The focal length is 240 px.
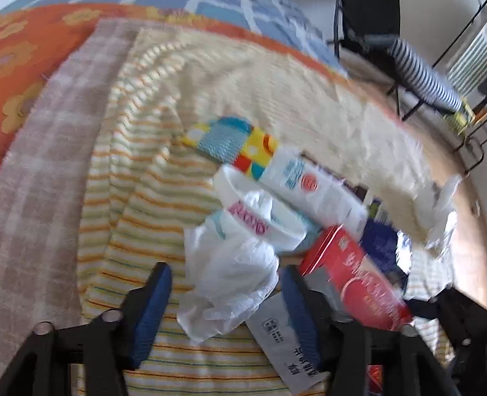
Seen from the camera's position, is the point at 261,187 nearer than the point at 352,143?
Yes

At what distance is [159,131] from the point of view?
180mm

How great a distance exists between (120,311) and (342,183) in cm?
19.8

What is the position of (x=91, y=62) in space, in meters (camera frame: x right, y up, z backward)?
(-0.156, 0.146, -0.192)

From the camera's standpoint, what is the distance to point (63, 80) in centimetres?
16.8

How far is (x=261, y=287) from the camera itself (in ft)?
0.39

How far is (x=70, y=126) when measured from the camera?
15.3cm

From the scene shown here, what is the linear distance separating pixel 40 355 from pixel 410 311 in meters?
0.25

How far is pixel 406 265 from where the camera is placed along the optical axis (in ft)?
0.64

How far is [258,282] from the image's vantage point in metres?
0.12

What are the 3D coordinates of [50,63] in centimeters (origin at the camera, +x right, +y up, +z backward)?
(-21.7, 15.9, -18.3)

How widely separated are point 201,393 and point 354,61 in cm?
200.8

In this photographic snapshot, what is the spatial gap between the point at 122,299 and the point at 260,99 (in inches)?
8.82

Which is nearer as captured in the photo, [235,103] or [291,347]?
[291,347]

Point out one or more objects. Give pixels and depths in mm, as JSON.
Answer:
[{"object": "white wet-wipe packet", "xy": [311, 191], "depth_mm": 187}, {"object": "white paper cup", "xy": [255, 209], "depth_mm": 132}, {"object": "crumpled white tissue", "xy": [227, 278], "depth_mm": 117}]

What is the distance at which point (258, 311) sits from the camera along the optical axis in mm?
140

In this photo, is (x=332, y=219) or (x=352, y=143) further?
(x=352, y=143)

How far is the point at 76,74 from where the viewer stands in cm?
17.7
